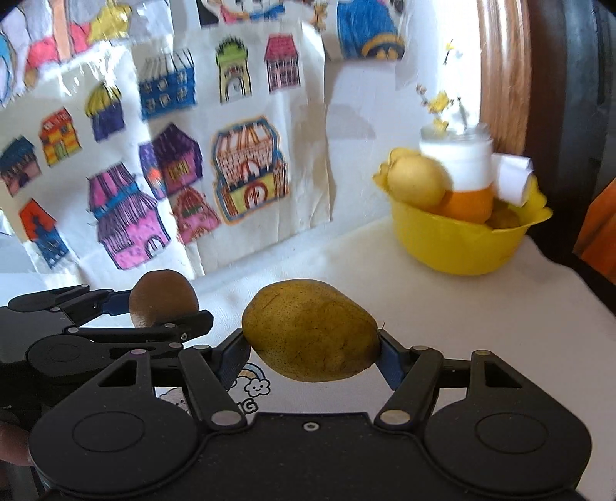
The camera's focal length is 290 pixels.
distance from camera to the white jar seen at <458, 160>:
10 inches
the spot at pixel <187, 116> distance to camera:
9 inches
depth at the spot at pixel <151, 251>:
11 inches
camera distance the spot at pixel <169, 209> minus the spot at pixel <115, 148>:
2 inches
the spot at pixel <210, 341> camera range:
11 inches
